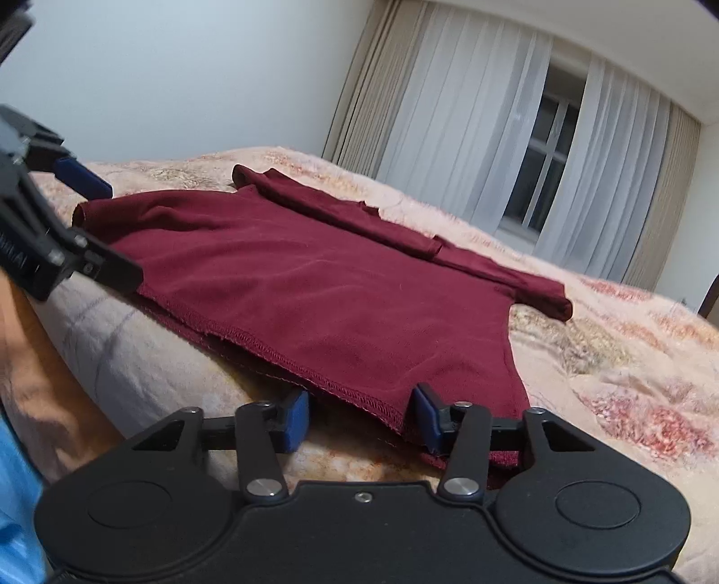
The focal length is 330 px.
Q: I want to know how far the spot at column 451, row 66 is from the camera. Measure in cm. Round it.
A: ~224 centimetres
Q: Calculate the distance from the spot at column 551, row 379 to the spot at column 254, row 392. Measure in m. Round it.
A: ~0.25 metres
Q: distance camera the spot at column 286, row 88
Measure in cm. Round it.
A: ~192 centimetres
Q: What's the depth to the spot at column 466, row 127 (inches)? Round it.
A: ~94 inches
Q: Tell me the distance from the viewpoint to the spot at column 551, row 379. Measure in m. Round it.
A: ~0.26 metres
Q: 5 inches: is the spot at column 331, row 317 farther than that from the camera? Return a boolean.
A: true
